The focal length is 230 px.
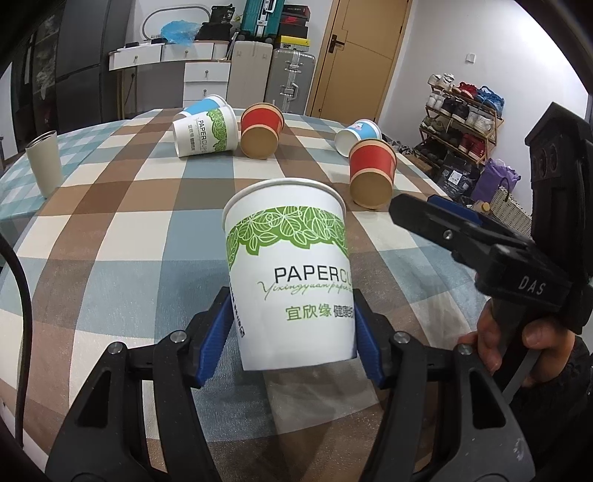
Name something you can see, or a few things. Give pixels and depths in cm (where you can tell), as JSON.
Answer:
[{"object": "beige tumbler", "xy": [44, 163]}, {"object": "checked tablecloth", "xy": [129, 230], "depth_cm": 18.1}, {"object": "green leaf band", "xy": [289, 226]}]

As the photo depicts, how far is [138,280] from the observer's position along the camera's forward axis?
14.7 cm

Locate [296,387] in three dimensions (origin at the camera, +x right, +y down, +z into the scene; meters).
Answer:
(0.002, 0.093, 0.116)

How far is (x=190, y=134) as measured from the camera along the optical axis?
0.276 metres

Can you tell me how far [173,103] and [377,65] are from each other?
2.600m

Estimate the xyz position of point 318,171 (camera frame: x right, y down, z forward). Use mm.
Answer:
(41, -103, 354)

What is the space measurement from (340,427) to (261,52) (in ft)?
6.861

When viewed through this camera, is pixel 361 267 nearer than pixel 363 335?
No

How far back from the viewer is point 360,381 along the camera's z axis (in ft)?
0.406

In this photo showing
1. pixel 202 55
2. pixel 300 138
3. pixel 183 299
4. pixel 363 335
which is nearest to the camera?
pixel 363 335

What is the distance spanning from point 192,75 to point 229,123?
5.663 feet

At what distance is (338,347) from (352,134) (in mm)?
412

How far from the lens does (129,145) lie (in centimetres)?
32.3

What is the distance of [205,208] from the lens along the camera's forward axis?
0.752 feet

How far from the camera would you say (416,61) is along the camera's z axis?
2018 millimetres

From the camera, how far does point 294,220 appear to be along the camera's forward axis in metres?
0.103

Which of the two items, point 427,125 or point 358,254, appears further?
point 427,125

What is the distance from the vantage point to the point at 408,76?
7.348 feet
